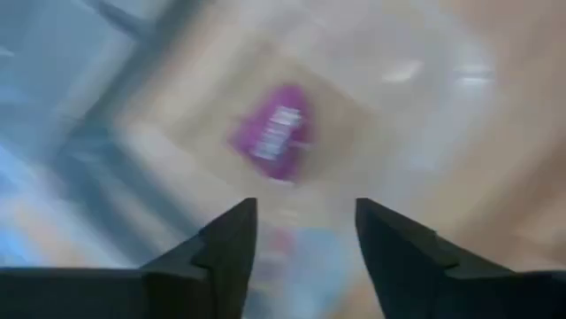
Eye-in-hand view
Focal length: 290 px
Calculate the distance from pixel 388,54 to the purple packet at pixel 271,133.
12.7 cm
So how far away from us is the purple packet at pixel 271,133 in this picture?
27.5 cm
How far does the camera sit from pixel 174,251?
6.5 cm
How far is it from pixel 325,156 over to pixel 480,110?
14.0 cm
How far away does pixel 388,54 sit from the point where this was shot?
25.5 cm
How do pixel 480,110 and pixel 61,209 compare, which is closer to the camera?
Pixel 480,110
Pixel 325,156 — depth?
27.3 cm
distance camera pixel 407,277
7.2 cm
